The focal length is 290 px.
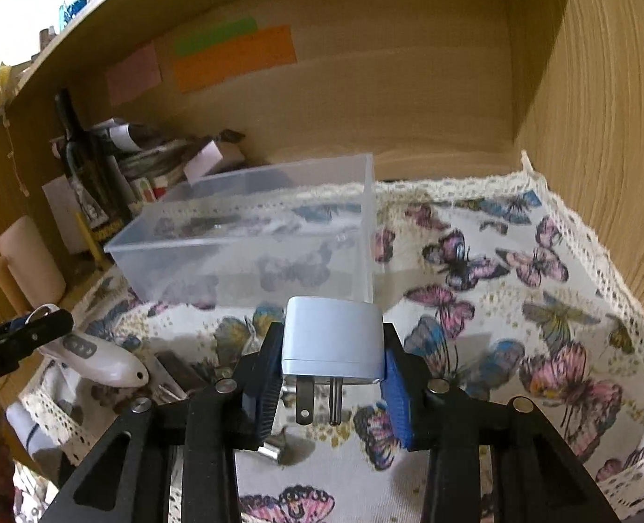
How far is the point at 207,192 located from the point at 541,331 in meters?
0.395

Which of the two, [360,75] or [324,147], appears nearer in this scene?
[360,75]

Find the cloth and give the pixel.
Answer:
[500,325]

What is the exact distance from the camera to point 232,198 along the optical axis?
0.379m

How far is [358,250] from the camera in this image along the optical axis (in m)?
0.179

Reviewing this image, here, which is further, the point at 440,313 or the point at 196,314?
the point at 196,314

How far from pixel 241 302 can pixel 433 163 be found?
0.341 metres

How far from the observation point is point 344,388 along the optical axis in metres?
0.167

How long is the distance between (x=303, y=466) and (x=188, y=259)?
172mm

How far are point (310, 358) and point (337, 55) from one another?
1.296ft

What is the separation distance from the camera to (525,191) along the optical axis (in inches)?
11.50

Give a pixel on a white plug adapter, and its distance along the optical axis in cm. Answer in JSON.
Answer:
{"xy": [332, 339], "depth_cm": 9.4}

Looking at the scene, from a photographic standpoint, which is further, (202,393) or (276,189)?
(276,189)

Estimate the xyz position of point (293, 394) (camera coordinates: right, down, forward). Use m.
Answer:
(-0.019, 0.084, 0.170)

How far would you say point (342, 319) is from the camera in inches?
3.88

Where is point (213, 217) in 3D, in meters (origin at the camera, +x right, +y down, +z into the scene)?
(-0.155, -0.063, 0.389)

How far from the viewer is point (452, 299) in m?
0.208

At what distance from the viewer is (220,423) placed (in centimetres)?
5.9

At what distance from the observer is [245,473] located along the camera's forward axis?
127 millimetres
